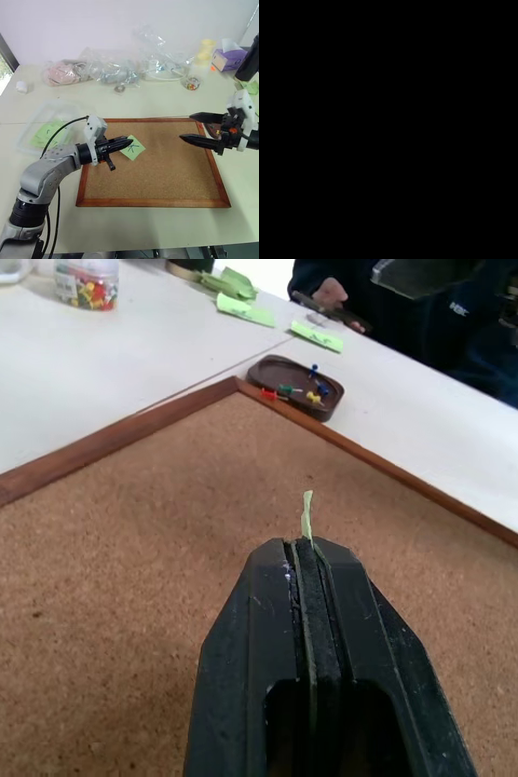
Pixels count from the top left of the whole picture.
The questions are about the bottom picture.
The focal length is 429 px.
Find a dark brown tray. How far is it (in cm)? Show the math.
Position in the image: (296, 382)
Endpoints: (256, 361), (338, 403)
Size in the image = √((338 - 256)² + (403 - 361)²) = 92 px
Actual size ≈ 9.3 cm
Depth = focal length × actual size / size in the image = 429 × 9.3 / 92 = 43.4 cm
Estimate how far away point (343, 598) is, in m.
0.07
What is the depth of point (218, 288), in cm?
59.0
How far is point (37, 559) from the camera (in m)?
0.18
